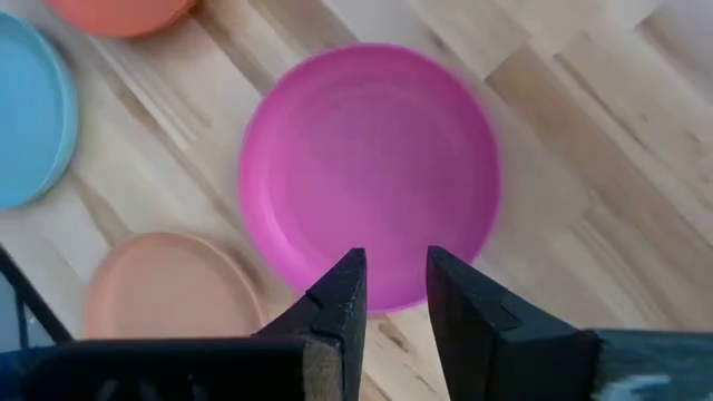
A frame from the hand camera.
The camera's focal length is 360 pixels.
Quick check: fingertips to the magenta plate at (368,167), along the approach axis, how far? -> 181 millimetres
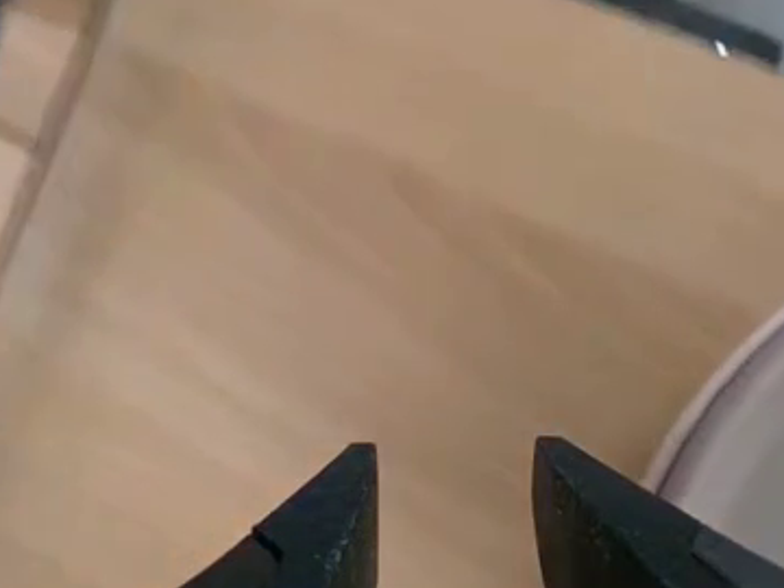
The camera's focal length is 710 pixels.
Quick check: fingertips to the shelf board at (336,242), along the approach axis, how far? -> 66 millimetres
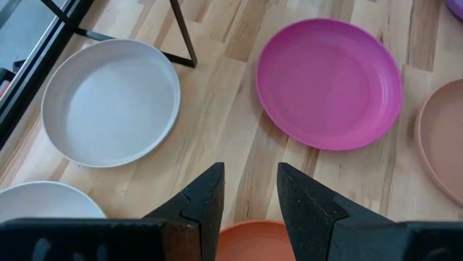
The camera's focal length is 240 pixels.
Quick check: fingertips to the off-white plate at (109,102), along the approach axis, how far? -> 231 millimetres
